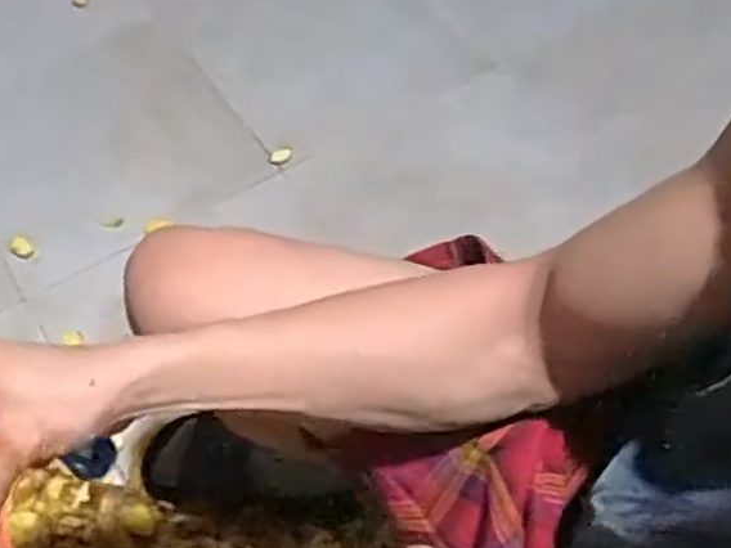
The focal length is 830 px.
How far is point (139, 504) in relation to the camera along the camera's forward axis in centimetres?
89.4

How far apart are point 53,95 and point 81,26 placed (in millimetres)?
128

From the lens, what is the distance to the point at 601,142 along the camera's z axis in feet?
4.392

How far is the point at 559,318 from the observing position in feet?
1.466

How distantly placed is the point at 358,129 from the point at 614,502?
0.940 m

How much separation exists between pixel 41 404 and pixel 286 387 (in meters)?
0.128

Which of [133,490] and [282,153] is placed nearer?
[133,490]

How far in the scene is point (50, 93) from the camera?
1.296 metres

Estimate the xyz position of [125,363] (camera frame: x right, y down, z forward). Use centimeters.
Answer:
(-12.7, 4.7, 42.8)

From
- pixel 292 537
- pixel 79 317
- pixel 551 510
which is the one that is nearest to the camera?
pixel 551 510

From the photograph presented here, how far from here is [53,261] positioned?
1098 millimetres

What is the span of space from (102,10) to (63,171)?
0.937ft

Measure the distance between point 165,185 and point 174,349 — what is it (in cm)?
89.6

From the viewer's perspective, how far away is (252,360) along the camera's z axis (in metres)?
0.442

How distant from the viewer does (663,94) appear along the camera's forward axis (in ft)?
4.489

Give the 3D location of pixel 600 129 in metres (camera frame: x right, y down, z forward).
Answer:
(0.359, -0.222, 1.333)

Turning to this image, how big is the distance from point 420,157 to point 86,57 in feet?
1.814

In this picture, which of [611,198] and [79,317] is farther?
[611,198]

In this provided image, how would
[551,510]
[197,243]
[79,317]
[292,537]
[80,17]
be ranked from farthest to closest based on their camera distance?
[80,17]
[79,317]
[292,537]
[197,243]
[551,510]

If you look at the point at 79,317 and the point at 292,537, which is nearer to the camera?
the point at 292,537

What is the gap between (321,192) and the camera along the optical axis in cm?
123.0

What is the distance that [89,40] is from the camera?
1326 mm

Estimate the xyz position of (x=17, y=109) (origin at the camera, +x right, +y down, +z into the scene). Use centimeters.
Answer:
(-55.6, -26.2, 129.4)
